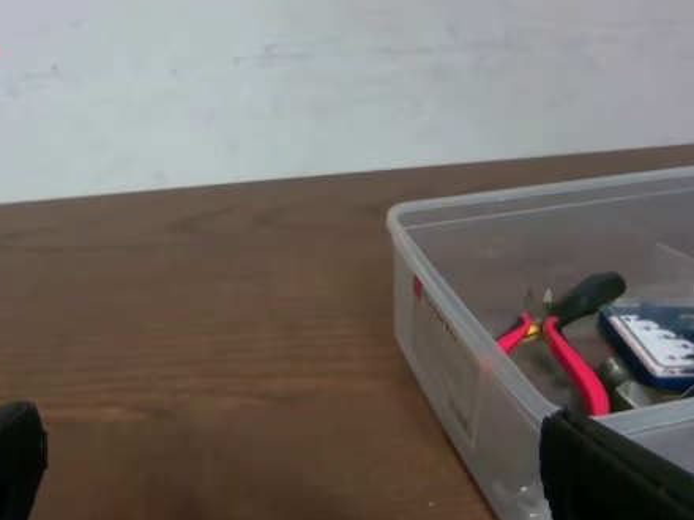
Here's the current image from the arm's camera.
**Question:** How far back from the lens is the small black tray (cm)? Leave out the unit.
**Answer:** not in view

**Question:** What's the z-distance of the pliers from the camera (cm)? Leave out the unit.
**Answer:** 32.5

**Question:** Locate a pale wall and estimate the distance from the camera (cm).
**Answer:** (259, 63), 53.4 centimeters

